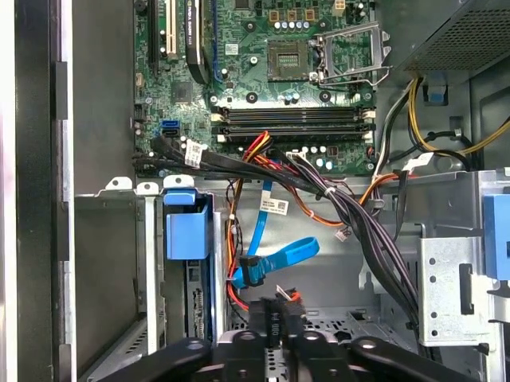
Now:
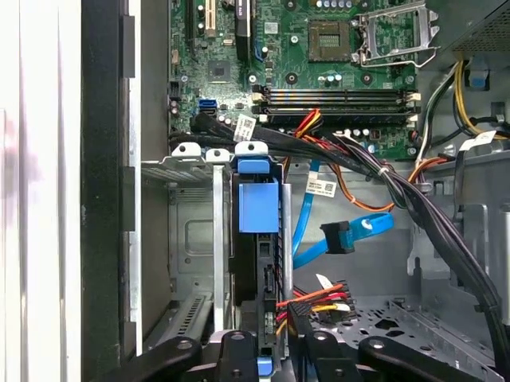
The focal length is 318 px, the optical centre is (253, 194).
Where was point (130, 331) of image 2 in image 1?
[65, 353]
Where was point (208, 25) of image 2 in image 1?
[169, 49]
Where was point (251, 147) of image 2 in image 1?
[178, 180]
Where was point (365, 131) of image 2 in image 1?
[322, 148]
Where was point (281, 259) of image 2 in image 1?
[211, 283]
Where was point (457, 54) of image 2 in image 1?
[410, 72]
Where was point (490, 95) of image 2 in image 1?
[449, 110]
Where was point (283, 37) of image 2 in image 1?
[243, 58]
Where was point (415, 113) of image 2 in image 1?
[370, 130]
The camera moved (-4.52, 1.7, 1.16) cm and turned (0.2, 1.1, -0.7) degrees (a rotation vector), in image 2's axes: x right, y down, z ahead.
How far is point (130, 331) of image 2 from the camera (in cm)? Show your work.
Match in image 1: (65, 353)
Lens distortion: small
Without the rotation = (65, 353) rotated by (-0.2, -1.1, 0.7) degrees = (54, 354)
Parallax in x = 54 - 130 = -76 px
Pixels from centre = 54 - 253 = -199 px
Depth = (focal length * move right - pixels from centre * move ahead) / parallax = (318 * (-4.52) - (-199) * 1.16) / (-76) = (-1437.36 - (-230.84)) / (-76) = -1206.52 / (-76) = 15.9 cm
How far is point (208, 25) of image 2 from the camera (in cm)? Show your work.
Match in image 1: (169, 49)
Lens distortion: small
Without the rotation = (169, 49) rotated by (-0.2, -1.1, 0.7) degrees = (164, 49)
Parallax in x = 164 - 208 = -44 px
Pixels from centre = 164 - 253 = -89 px
Depth = (focal length * move right - pixels from centre * move ahead) / parallax = (318 * (-4.52) - (-89) * 1.16) / (-44) = (-1437.36 - (-103.24)) / (-44) = -1334.12 / (-44) = 30.3 cm
